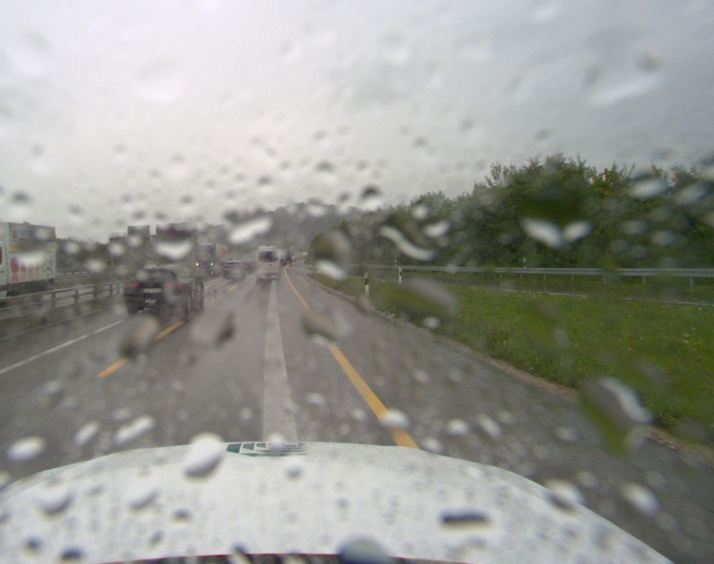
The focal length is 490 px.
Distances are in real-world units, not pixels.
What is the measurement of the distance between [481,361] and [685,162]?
23.3 m

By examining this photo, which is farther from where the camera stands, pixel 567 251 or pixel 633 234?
pixel 567 251

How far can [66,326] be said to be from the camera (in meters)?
12.2

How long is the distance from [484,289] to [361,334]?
11288mm

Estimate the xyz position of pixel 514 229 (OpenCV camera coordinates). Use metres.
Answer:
(12.02, -4.27, 42.34)

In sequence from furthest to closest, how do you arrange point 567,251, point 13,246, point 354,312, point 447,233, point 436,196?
point 436,196
point 447,233
point 567,251
point 13,246
point 354,312

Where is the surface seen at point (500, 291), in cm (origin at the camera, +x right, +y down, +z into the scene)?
(507, 31, 1979)

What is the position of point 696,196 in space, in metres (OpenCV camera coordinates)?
(15.33, -4.03, 26.34)

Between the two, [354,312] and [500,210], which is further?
[500,210]

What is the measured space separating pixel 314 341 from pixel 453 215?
1618 inches

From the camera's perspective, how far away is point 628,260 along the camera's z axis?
29741 mm

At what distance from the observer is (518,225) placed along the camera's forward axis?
4034cm

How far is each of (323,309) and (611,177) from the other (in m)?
22.7

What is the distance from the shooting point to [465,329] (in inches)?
376

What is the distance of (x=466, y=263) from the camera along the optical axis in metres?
43.6

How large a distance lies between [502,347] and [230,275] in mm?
34827

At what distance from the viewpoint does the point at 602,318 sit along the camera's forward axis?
12.5 m

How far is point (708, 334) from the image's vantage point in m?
9.96

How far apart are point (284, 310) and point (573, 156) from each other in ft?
84.6

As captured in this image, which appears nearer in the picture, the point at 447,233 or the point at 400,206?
the point at 447,233

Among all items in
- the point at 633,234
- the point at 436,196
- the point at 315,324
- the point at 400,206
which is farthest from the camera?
the point at 436,196

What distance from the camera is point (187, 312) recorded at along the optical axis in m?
12.3

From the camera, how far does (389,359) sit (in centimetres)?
759
